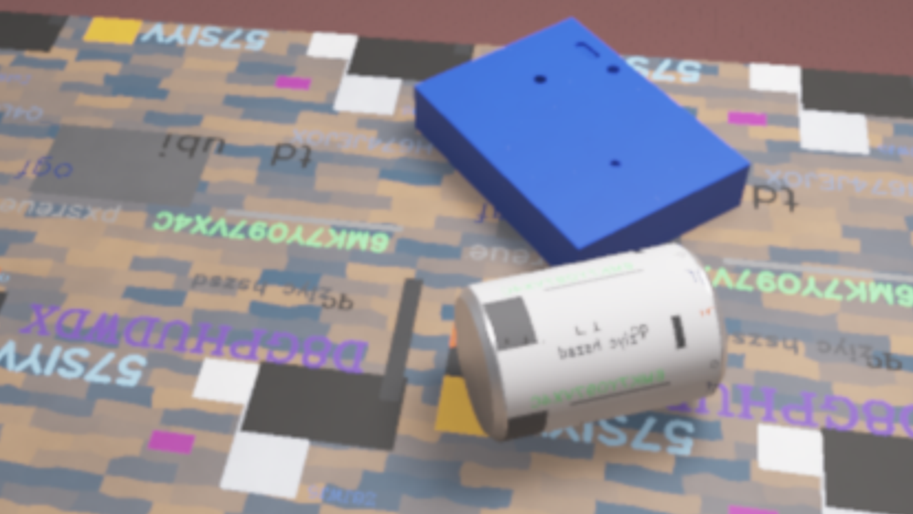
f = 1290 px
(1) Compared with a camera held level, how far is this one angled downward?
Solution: 47 degrees
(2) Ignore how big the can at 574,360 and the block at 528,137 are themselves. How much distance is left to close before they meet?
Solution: 26 mm
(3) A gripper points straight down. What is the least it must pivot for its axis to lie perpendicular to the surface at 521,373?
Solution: 49 degrees
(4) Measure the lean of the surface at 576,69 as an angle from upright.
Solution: 89 degrees
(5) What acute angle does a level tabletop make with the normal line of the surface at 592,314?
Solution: 72 degrees
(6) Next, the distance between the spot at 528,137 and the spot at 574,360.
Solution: 183 mm
